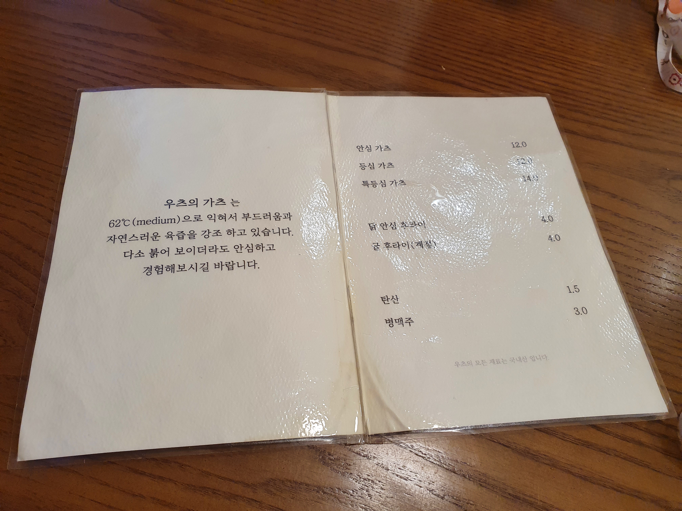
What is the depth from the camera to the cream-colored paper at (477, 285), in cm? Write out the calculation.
Edges: (356, 357), (651, 357)
Physical size across the line of sight ≈ 16.6 cm
Size in the image = 651 − 356 = 295 px
Focal length ≈ 510 px
Distance from the camera = focal length × physical size ÷ size in the image = 510 × 16.6 ÷ 295 = 28.7 cm
